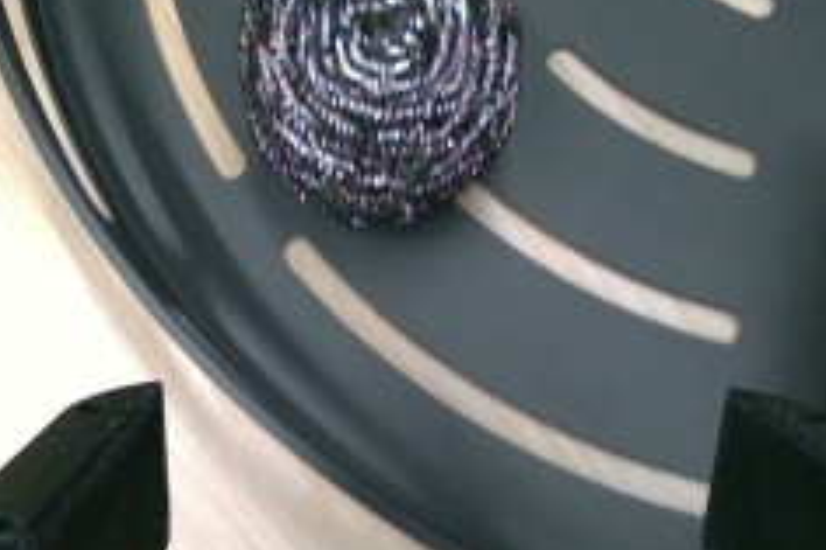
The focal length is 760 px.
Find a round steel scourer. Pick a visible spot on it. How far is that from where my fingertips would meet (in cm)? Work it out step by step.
Where the fingertips would meet: pixel (422, 415), depth ≈ 11.2 cm
Round steel scourer: pixel (376, 29), depth ≈ 15.2 cm
Ahead = object depth - fingertip depth = 15.2 - 11.2 = 4.0 cm
Right of the fingertips ≈ -0.6 cm
Down from the fingertips ≈ -7.5 cm
Straight-line distance = sqrt(ahead^2 + right^2 + down^2) = sqrt(4.0^2 + (-0.6)^2 + (-7.5)^2) = 8.5 cm
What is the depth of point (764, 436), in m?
0.085
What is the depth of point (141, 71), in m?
0.192
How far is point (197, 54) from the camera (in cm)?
19.2
